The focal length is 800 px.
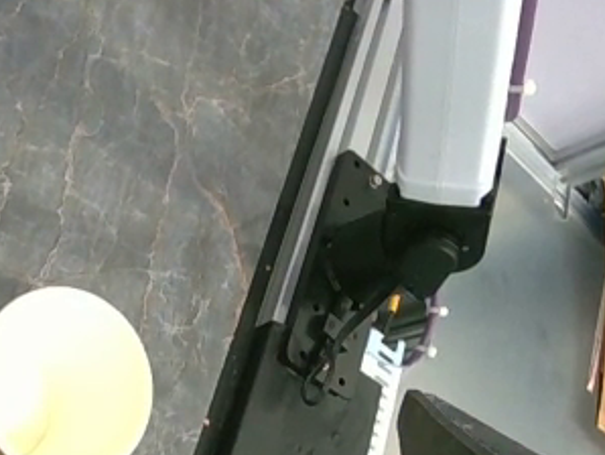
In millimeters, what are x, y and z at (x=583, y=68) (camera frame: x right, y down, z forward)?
(263, -149, 825)

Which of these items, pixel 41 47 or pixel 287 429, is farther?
pixel 287 429

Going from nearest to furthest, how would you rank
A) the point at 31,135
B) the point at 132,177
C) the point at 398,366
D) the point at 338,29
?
1. the point at 31,135
2. the point at 132,177
3. the point at 398,366
4. the point at 338,29

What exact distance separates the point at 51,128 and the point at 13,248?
8.6 cm

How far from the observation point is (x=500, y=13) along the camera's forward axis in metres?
0.402

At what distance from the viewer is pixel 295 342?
559 mm

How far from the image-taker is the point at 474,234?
507 mm

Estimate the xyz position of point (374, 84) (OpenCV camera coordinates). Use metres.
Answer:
(0.060, -0.124, 0.733)

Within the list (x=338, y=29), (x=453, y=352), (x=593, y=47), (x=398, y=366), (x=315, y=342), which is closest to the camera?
(x=315, y=342)

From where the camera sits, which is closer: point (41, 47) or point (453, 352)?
point (41, 47)

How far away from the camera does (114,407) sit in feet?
1.245

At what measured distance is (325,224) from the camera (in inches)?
24.16

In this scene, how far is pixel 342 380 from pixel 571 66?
1.384 ft

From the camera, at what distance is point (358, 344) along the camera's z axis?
603mm

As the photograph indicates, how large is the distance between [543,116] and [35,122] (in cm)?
57.3

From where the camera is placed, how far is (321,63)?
2.274 ft

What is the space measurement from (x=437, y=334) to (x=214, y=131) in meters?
0.256

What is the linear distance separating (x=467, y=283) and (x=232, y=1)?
0.316 m

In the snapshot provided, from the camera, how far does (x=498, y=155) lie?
0.474 m

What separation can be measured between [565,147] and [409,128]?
1.625 feet

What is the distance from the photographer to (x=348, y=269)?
1.912ft

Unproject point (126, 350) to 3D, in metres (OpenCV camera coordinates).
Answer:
(-0.085, 0.059, 0.375)

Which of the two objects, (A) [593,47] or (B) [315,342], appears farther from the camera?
(A) [593,47]
